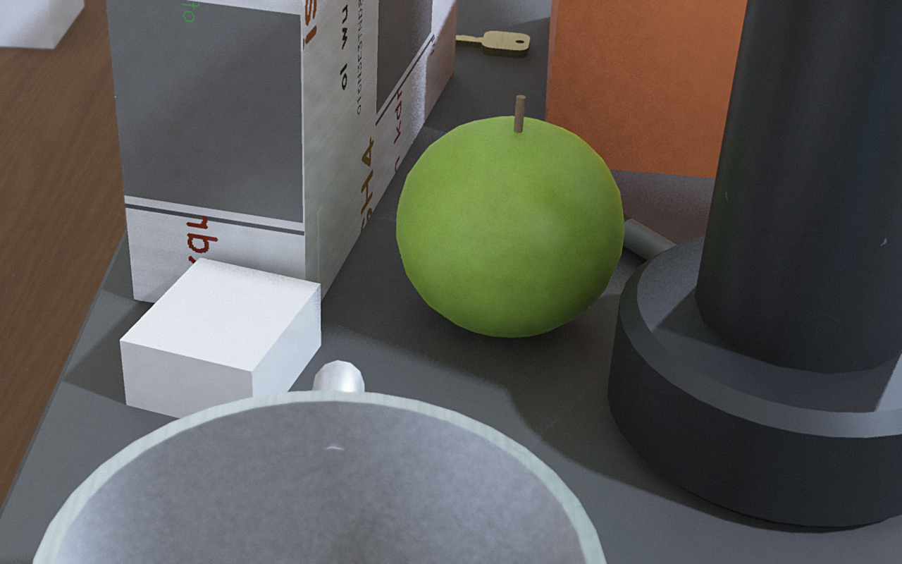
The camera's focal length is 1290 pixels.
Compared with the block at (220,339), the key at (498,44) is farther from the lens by 229 mm.
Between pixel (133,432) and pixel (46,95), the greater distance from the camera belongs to pixel (46,95).
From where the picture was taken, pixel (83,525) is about 198 mm away.
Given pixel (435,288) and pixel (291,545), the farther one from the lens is pixel (435,288).
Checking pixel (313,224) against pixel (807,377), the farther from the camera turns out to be pixel (313,224).
